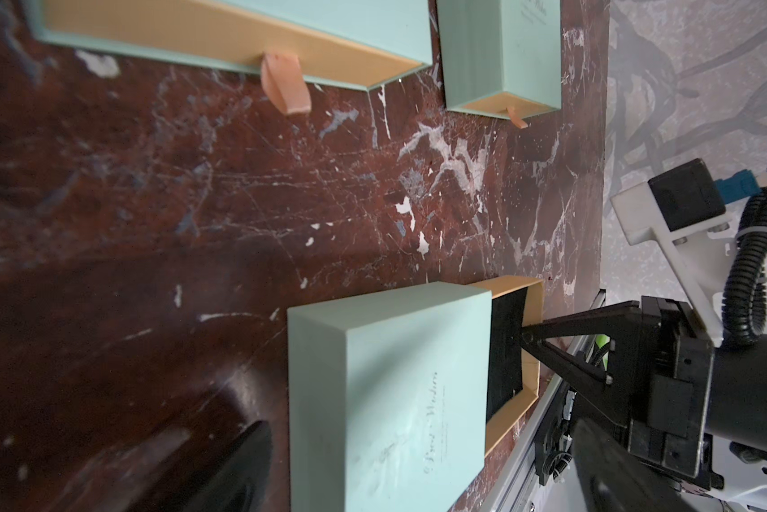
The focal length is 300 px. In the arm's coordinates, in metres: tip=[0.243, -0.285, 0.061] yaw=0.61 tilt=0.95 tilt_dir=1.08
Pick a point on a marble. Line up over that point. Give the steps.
Marble: pixel (186, 212)
Where the gripper would land: (393, 420)
Error right in the image ≈ -0.045 m
Error up in the image ≈ 0.065 m
Image right, in the arm's axes = (cos(yaw), sin(yaw)) = (cos(0.61), sin(0.61)) = (0.820, 0.573)
Image up, in the arm's axes = (-sin(yaw), cos(yaw)) = (-0.573, 0.820)
Move = error right · image right + error up · image up = -0.045 · (0.820, 0.573) + 0.065 · (-0.573, 0.820) = (-0.074, 0.028) m
Target = tip + move = (0.243, -0.285) + (-0.074, 0.028) = (0.169, -0.257) m
Length of the move = √((-0.074)² + 0.028²) = 0.079 m
Lined up before the move (within 0.02 m)? 0.079 ≥ 0.02, so no
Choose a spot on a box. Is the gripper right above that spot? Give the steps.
Box: pixel (500, 34)
Where the gripper would land: (393, 420)
Error right in the image ≈ 0.071 m
Error up in the image ≈ 0.147 m
Image right, in the arm's axes = (cos(yaw), sin(yaw)) = (cos(0.61), sin(0.61)) = (0.820, 0.573)
Image up, in the arm's axes = (-sin(yaw), cos(yaw)) = (-0.573, 0.820)
Move = error right · image right + error up · image up = 0.071 · (0.820, 0.573) + 0.147 · (-0.573, 0.820) = (-0.026, 0.161) m
Target = tip + move = (0.243, -0.285) + (-0.026, 0.161) = (0.217, -0.124) m
Length of the move = √((-0.026)² + 0.161²) = 0.163 m
Lined up (within 0.02 m)? 0.163 ≥ 0.02, so no
